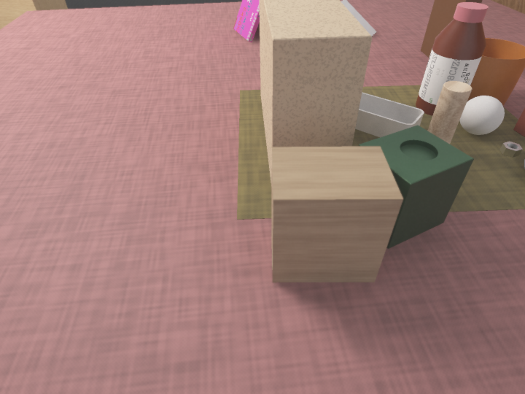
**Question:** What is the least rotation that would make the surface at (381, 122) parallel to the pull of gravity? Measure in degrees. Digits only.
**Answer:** 0

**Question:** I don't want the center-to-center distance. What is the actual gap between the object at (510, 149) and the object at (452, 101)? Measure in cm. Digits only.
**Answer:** 5.7

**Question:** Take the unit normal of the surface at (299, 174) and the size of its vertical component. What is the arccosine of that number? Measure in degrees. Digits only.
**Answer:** 0

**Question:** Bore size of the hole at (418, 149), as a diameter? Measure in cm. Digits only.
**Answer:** 2.7

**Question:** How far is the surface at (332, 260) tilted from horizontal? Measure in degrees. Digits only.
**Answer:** 90

